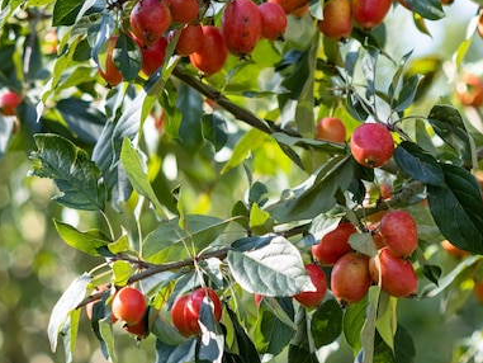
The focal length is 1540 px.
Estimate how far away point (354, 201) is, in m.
0.905
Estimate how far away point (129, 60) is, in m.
0.891
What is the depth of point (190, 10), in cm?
87.5
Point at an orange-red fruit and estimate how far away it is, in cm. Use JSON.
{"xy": [241, 26], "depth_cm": 90.0}
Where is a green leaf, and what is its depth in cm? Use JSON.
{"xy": [69, 173], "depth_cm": 90.7}
